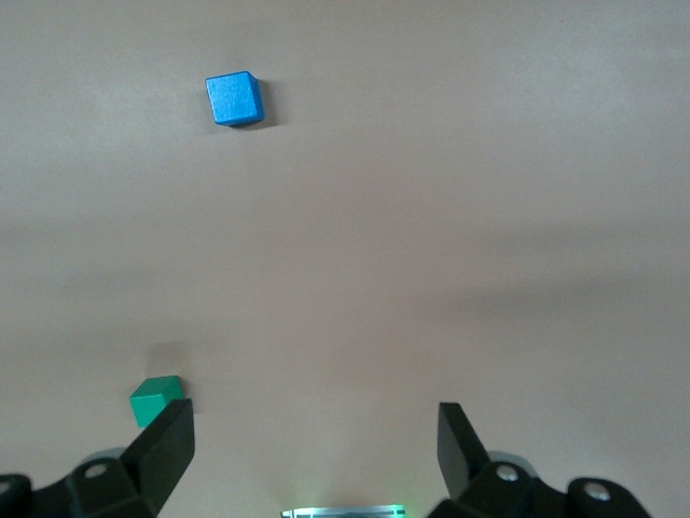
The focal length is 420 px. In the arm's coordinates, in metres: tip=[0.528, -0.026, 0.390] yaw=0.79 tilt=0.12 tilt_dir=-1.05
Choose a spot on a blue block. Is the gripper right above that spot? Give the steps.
Blue block: pixel (233, 92)
Going straight down, the gripper lands at: (345, 237)
Offset right in the image ≈ -0.120 m
Offset up in the image ≈ 0.175 m
Image right, in the arm's axes = (cos(yaw), sin(yaw)) = (cos(0.79), sin(0.79)) = (0.704, 0.710)
Image up, in the arm's axes = (-sin(yaw), cos(yaw)) = (-0.710, 0.704)
Move = offset right × image right + offset up × image up = -0.120 × (0.704, 0.710) + 0.175 × (-0.710, 0.704) = (-0.209, 0.038) m
Target = tip + move = (0.528, -0.026) + (-0.209, 0.038) = (0.319, 0.012) m
Distance to move = √((-0.209)² + 0.038²) = 0.212 m
Lined up (within 0.02 m)? 0.212 ≥ 0.02, so no
